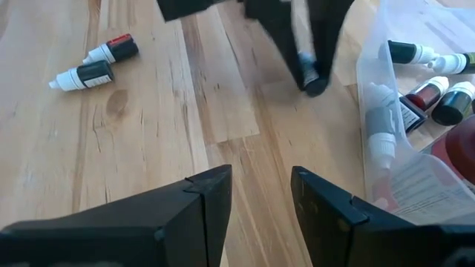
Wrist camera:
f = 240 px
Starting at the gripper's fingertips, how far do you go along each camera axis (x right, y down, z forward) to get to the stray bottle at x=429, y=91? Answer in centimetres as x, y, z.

[13.5, -5.2, 7.8]

